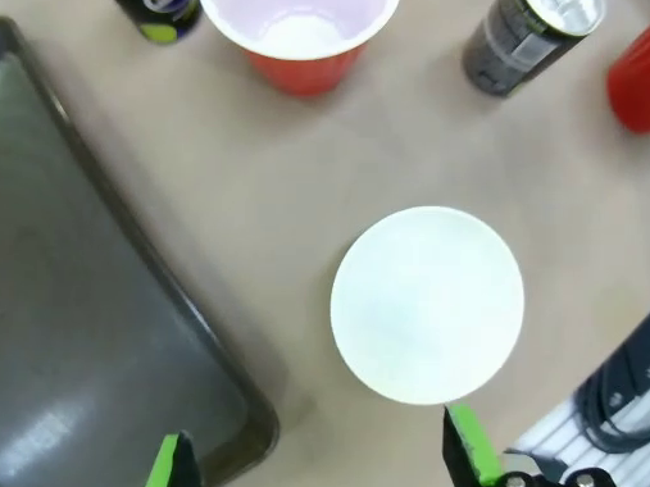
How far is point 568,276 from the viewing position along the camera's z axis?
306mm

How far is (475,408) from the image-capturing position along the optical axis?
304 mm

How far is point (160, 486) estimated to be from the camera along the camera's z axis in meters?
0.097

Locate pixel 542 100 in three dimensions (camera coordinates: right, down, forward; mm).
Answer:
(161, -105, 305)

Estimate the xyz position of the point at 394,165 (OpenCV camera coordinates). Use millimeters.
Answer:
(46, -51, 301)

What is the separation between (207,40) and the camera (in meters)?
0.296

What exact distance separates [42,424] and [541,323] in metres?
0.377

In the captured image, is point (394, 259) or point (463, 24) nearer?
point (394, 259)

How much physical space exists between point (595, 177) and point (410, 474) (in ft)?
0.842

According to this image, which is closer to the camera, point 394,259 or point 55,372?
point 394,259

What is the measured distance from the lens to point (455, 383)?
253 mm

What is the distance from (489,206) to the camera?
0.304 meters

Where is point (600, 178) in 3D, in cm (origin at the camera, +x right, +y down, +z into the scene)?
(20.9, -4.9, 30.7)

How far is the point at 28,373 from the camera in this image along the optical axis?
288mm

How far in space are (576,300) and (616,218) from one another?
71mm

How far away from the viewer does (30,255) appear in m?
0.288

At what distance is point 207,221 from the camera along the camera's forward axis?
0.972ft

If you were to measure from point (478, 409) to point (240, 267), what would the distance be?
0.194 m

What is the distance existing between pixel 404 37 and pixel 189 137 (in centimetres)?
16.4

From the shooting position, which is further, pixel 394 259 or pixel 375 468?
pixel 375 468

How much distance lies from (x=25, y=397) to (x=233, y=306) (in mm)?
184
